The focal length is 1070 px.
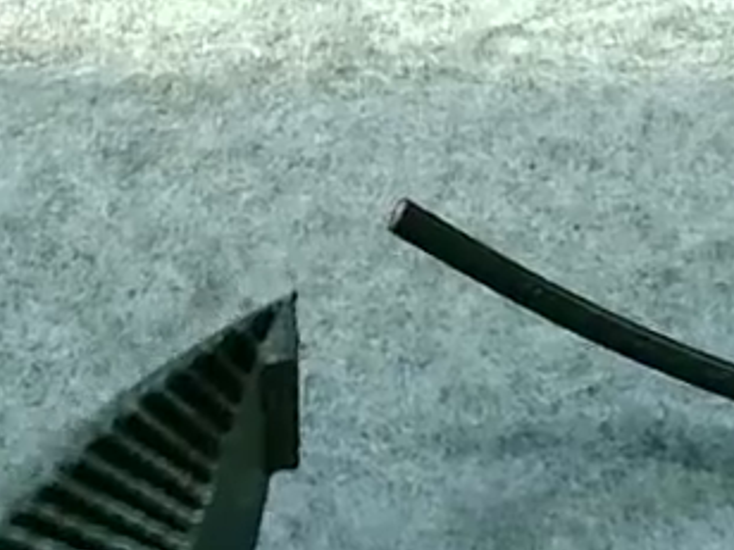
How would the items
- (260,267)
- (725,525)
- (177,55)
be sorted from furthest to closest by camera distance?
(177,55) → (260,267) → (725,525)

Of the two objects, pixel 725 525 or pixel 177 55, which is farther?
pixel 177 55

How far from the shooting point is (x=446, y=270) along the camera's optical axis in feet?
0.609

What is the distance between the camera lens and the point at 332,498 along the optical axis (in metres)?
0.175

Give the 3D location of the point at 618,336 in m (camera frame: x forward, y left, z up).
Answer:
(0.161, -0.037, -0.009)

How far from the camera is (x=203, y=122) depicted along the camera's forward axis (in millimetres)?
204

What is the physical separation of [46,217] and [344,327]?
6.2 centimetres

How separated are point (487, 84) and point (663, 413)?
6.7 centimetres

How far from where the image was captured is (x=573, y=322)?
160 mm

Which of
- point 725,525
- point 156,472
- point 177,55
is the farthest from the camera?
point 177,55

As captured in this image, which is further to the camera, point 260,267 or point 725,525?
point 260,267

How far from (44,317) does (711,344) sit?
11.4cm

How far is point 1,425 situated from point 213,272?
44 mm

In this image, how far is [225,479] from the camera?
10.6cm

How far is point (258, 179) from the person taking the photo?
198 mm

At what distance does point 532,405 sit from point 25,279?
0.309 feet

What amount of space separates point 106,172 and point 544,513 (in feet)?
0.331

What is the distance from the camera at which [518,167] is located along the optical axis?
191 mm

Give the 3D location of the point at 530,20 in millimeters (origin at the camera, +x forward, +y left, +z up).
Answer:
(203, -31, 49)

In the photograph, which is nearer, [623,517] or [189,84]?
[623,517]

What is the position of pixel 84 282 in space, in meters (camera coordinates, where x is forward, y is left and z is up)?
(0.196, 0.051, -0.001)

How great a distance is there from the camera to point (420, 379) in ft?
0.589

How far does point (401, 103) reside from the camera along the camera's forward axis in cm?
19.9
